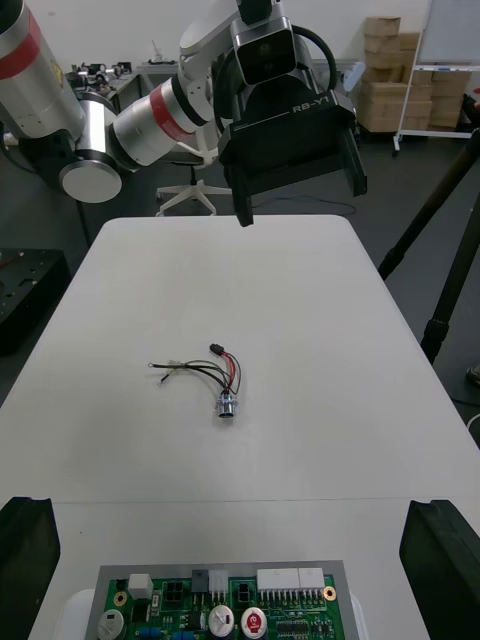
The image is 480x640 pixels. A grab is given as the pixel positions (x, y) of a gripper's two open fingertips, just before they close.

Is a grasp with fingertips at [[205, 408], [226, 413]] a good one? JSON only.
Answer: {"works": false, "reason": "finger_hits_object"}

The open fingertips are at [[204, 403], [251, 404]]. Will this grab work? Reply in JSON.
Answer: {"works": true}

